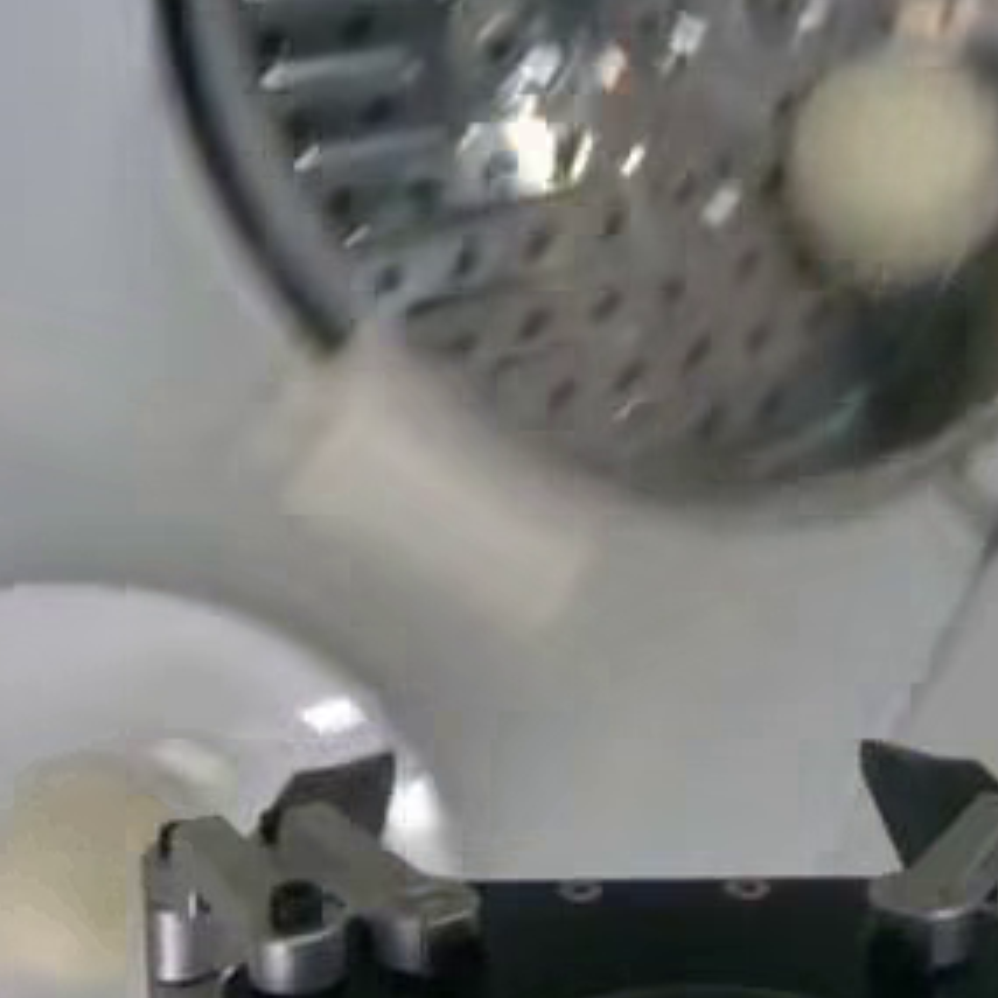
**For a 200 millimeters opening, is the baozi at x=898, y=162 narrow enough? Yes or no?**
Yes

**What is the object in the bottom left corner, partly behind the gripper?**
A white plate or dish

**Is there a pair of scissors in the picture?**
No, there isn't.

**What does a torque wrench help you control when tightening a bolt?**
How much turning force is applied

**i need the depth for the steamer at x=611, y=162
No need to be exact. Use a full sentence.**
As far as I can tell, the steamer at x=611, y=162 is 356 millimeters from the camera.

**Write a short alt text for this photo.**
A blurry view past a robot gripper shows a shiny metal pan with holes and a white dish, each holding a pale round item.

